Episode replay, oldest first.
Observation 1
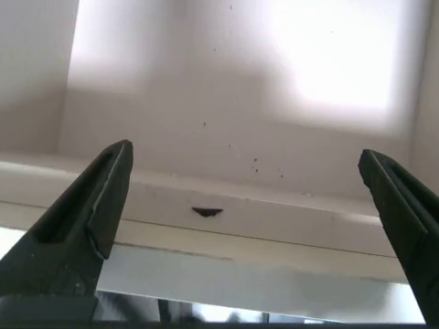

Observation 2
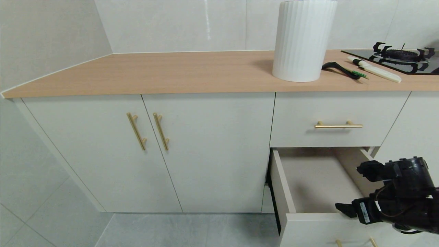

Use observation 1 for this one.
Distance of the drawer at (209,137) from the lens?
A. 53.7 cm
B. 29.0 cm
B
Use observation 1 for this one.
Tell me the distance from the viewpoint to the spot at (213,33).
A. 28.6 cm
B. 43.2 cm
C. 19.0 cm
A
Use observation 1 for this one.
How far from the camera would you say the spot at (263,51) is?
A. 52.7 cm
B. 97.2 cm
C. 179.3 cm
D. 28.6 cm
D
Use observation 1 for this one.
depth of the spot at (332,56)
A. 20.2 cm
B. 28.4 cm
B
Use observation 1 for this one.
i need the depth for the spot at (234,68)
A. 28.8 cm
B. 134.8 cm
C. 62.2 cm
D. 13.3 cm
A
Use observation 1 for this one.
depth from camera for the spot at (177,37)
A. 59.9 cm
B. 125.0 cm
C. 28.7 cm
C
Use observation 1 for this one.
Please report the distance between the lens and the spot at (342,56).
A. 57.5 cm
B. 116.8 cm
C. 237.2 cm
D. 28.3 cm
D
